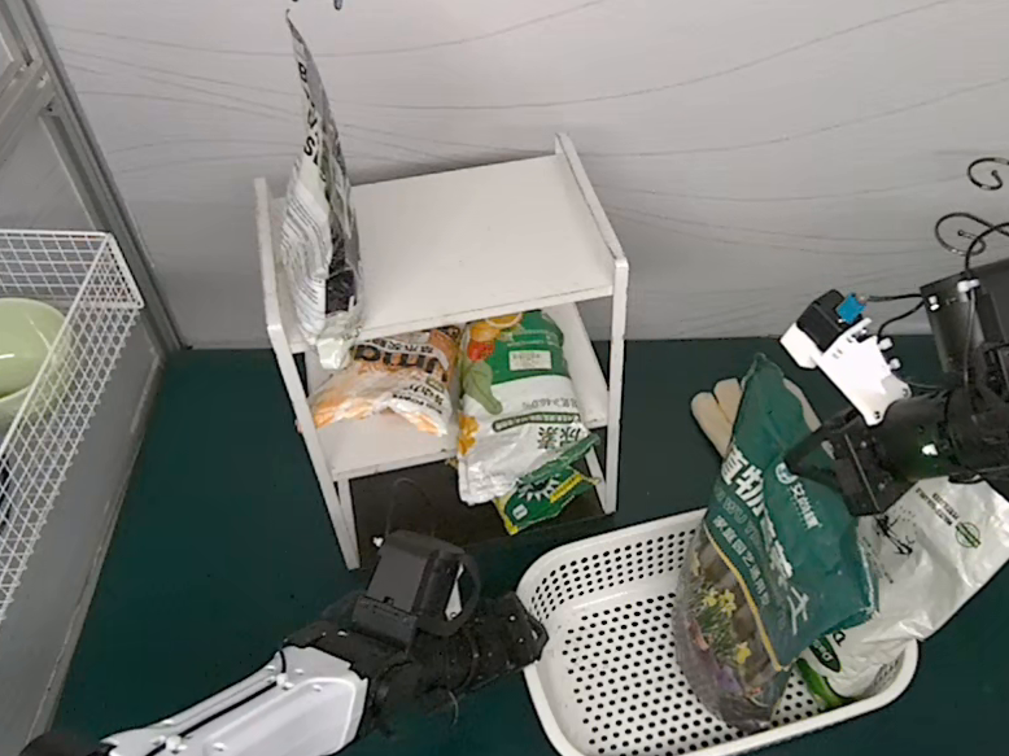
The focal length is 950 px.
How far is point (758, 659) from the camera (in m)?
0.768
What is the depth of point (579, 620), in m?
0.974
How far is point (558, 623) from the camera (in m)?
0.971
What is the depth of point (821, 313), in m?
0.646
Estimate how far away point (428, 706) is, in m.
0.821
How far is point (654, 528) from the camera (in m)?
0.952
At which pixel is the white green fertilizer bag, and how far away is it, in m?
(925, 550), 0.822 m
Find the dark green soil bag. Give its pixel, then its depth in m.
(778, 564), 0.728 m
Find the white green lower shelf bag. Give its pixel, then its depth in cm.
(520, 411), 89.3 cm
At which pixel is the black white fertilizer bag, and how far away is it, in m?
(322, 278), 0.689 m
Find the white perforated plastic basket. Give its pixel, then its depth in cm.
(597, 628), 97.3 cm
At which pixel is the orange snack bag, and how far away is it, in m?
(415, 379), 0.861 m
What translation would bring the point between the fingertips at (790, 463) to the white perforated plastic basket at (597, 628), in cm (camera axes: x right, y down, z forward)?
-14.9, 17.7, 23.2
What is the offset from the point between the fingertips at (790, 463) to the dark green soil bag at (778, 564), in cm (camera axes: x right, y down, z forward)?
-1.2, 7.7, -1.3
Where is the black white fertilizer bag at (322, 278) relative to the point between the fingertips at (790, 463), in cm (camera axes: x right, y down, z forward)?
-35.1, -13.7, -5.2
